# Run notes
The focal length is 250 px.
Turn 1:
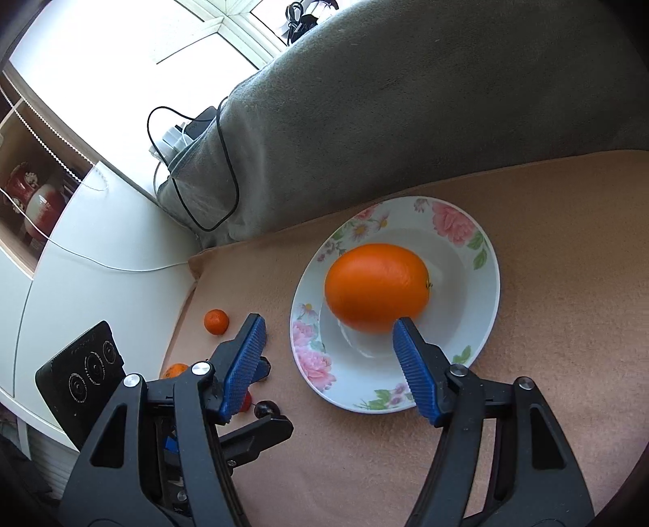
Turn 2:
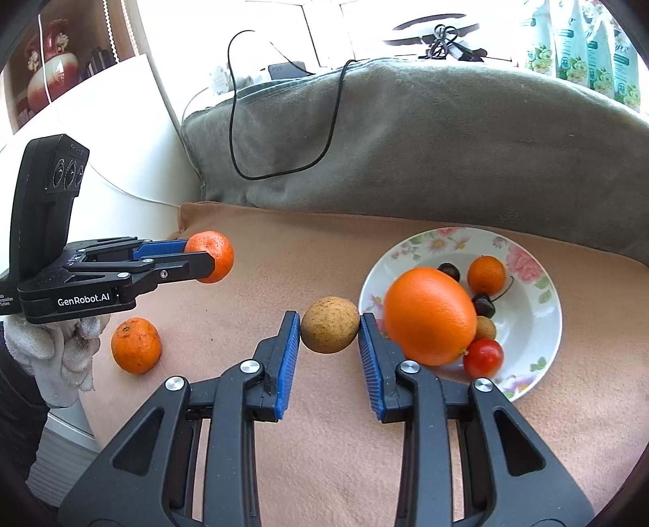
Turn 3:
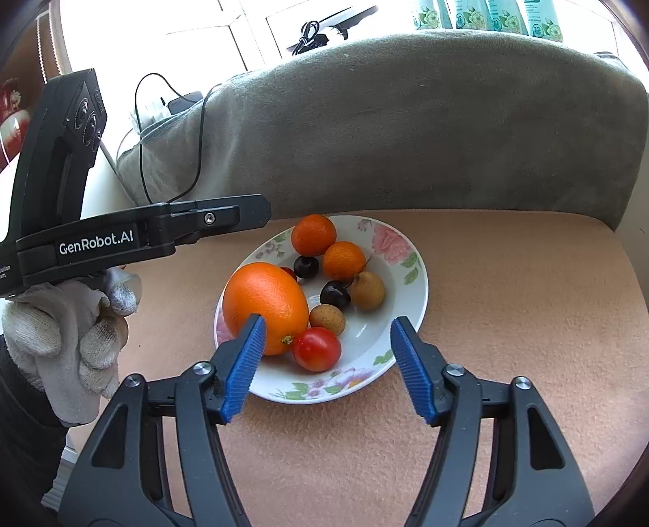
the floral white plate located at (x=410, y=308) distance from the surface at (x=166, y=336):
10.7 in
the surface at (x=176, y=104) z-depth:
11.6 in
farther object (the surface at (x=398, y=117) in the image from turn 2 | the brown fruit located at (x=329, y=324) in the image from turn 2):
the surface at (x=398, y=117) in the image from turn 2
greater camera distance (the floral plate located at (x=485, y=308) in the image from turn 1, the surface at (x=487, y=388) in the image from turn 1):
the floral plate located at (x=485, y=308) in the image from turn 1
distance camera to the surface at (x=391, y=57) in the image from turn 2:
7.1 in
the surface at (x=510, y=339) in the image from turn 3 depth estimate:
5.4 in
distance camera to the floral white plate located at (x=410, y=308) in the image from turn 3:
6.3 in
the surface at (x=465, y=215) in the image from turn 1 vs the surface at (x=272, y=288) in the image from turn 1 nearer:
the surface at (x=465, y=215) in the image from turn 1
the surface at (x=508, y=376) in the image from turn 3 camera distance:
4.8 in
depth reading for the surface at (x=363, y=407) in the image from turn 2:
6.6 in
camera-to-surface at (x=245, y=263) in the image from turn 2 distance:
12.8 in
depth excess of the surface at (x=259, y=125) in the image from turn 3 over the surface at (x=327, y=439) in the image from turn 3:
2.7 in
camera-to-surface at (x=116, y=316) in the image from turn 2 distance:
12.5 in
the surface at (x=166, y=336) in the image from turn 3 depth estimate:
9.9 in
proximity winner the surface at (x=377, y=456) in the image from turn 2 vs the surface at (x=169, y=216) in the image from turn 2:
the surface at (x=377, y=456) in the image from turn 2
